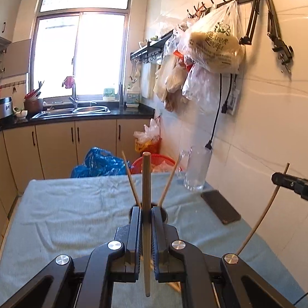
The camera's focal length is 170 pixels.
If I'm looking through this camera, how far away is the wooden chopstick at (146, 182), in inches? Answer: Its depth is about 4.4 in.
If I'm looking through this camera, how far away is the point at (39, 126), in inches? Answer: Its depth is about 47.2 in.
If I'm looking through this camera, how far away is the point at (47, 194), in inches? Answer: Its depth is about 18.7 in.
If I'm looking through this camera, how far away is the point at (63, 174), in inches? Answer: Its depth is about 56.5 in.
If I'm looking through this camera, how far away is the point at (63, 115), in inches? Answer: Its depth is about 51.9 in.
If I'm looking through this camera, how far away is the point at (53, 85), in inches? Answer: Its depth is about 63.7 in.
